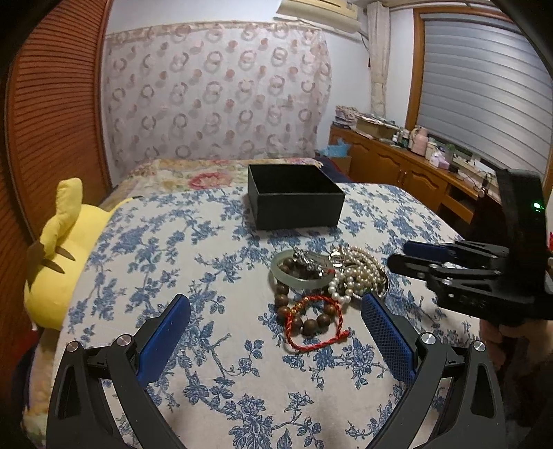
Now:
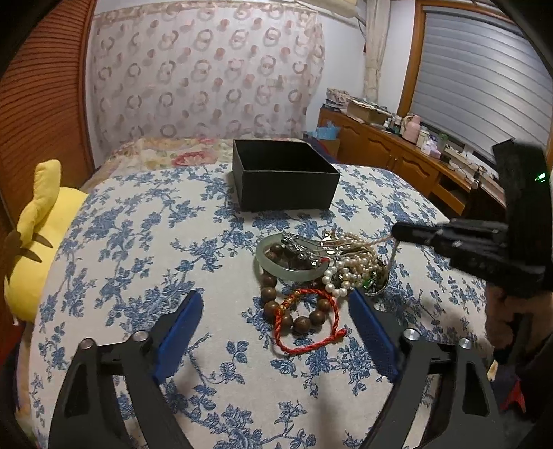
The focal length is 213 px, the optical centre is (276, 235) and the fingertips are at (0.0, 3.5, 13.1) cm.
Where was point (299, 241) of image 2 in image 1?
[309, 255]
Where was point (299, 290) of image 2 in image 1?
[308, 297]
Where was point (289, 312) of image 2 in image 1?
[299, 316]
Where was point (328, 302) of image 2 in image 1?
[334, 307]
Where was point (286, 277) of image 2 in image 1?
[297, 286]
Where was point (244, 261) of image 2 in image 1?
[260, 273]
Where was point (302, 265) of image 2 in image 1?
[311, 275]
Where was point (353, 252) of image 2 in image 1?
[357, 264]
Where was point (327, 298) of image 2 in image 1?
[332, 304]
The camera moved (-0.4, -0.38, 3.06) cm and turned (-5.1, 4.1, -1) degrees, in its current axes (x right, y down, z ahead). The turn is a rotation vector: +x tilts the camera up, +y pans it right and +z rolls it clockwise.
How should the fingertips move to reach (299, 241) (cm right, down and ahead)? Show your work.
In image 1: (309, 255)
Lens distortion: small
Corrected for the turn = (309, 255) rotated by (5.1, -4.1, 1) degrees = (293, 236)
Disparity in x = 293 - 299 = -6 px, too small to triangulate
Depth by eye ~ 20.9 cm
Right of the camera = (x - centre x) * depth / focal length = (299 - 276) * 20.9 / 213 = 2.3 cm
Down from the camera = (y - centre y) * depth / focal length = (241 - 235) * 20.9 / 213 = 0.6 cm
From the fingertips = (right, down, depth) - fingertips = (2.3, 0.6, 20.9) - (0.0, 3.5, 13.1) = (2.3, -2.9, 7.8) cm
Between the fingers? no
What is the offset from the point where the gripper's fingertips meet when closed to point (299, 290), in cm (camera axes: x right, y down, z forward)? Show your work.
In image 1: (308, 297)
Lens distortion: too large to triangulate
Depth by eye ~ 18.0 cm
Right of the camera ~ 2.0 cm
Down from the camera ~ 4.8 cm
From the fingertips = (right, down, depth) - fingertips = (2.0, 4.8, 18.0) - (0.0, 3.5, 13.1) = (2.0, 1.3, 4.9) cm
Between the fingers? no
